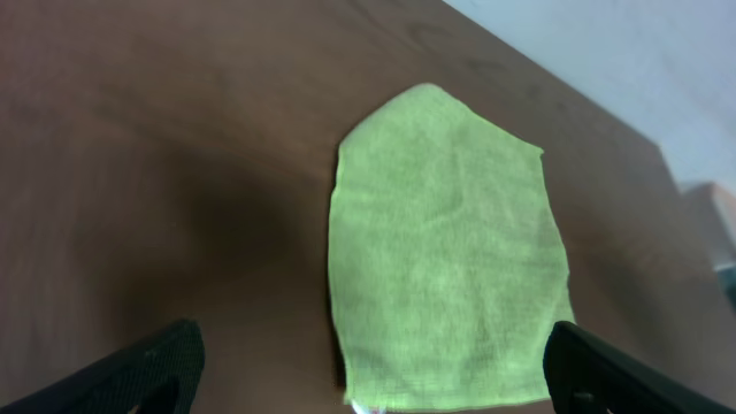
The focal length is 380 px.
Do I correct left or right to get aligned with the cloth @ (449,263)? right
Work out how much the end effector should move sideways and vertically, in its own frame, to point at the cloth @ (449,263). 70 millimeters to the right, 118 millimeters down
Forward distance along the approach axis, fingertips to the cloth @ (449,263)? 205 millimeters
